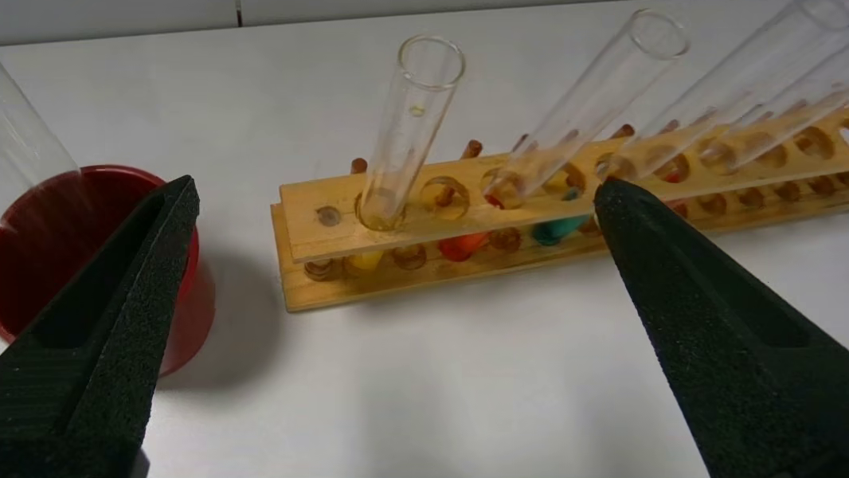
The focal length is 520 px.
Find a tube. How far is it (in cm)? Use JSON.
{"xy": [648, 44], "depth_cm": 14.7}
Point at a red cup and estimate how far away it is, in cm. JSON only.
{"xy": [32, 257], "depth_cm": 21.9}
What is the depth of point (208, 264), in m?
0.299
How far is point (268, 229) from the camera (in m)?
0.313
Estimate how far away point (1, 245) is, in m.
0.203
